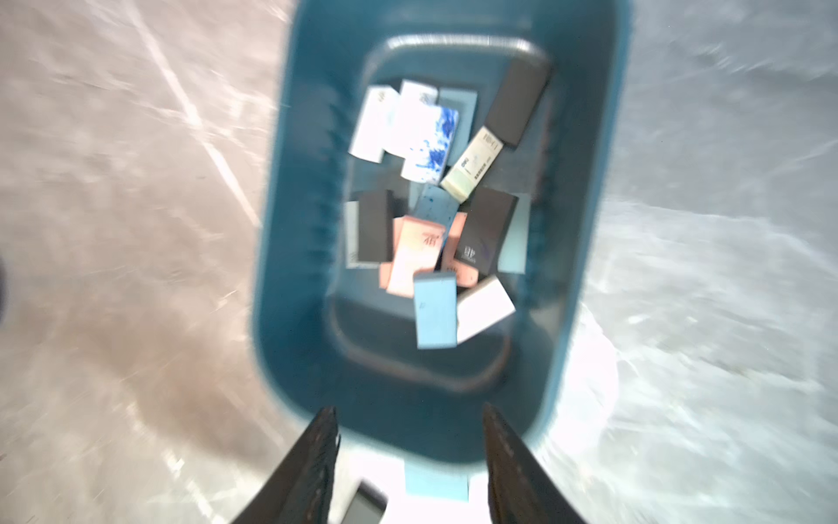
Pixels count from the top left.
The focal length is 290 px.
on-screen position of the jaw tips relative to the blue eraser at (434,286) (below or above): below
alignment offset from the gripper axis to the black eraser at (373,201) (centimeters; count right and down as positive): [-2.5, -3.3]
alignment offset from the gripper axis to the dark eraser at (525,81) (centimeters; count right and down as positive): [6.8, -9.7]
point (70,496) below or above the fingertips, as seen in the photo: below
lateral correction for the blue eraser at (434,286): right
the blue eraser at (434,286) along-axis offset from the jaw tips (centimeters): 7.8
